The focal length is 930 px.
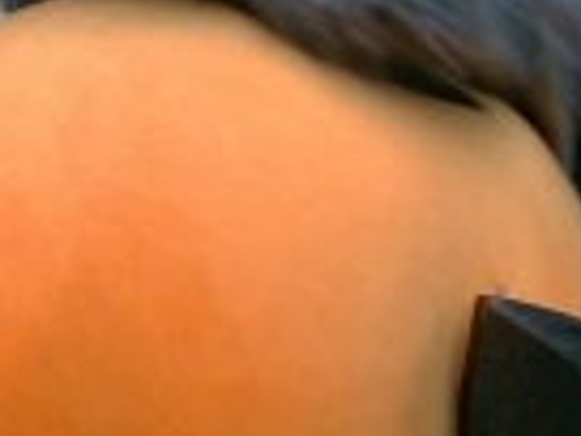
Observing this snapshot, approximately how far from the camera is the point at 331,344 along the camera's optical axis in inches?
3.48

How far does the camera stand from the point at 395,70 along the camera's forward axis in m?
0.110

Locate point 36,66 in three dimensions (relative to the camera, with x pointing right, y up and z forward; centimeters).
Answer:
(-2.7, 1.6, 9.8)

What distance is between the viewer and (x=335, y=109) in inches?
3.95

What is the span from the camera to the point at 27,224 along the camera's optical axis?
0.088 meters

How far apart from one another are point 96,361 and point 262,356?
0.60 inches

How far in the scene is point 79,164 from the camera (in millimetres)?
90

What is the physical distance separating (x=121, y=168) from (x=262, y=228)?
15 mm

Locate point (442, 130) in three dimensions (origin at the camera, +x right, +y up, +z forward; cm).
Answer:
(1.5, 0.9, 10.6)

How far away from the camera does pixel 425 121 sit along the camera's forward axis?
4.14 inches

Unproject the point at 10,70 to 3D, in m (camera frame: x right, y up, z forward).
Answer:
(-0.030, 0.016, 0.097)

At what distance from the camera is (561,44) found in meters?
0.131

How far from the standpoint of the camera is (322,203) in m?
0.093

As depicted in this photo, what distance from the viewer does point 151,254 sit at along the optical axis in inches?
3.43

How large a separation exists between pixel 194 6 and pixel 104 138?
32mm
